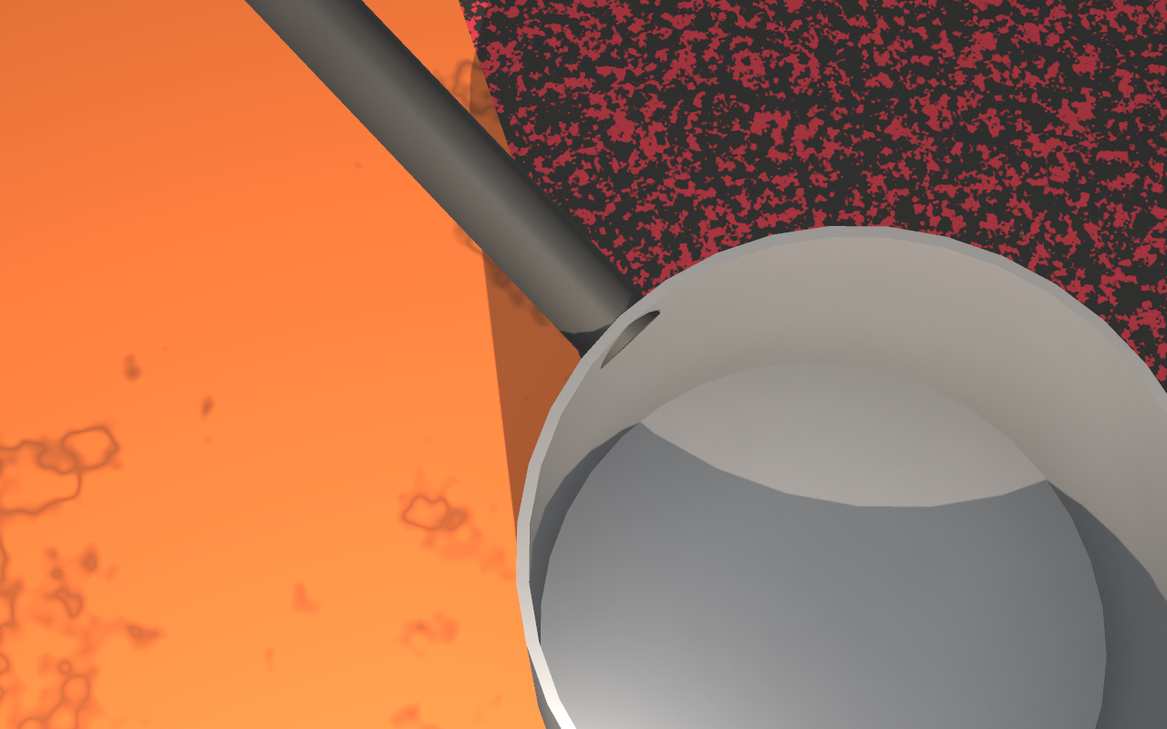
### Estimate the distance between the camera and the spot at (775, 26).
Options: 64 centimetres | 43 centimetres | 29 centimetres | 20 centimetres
64 centimetres

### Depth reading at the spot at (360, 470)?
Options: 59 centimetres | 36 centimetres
59 centimetres

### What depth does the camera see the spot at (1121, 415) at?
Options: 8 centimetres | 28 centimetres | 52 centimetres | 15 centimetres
52 centimetres

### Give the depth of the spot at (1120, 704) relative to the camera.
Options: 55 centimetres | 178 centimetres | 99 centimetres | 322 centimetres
55 centimetres

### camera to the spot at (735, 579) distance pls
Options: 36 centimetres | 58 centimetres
58 centimetres

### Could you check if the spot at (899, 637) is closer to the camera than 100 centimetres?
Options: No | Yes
Yes

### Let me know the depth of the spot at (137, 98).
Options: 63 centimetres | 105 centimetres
63 centimetres

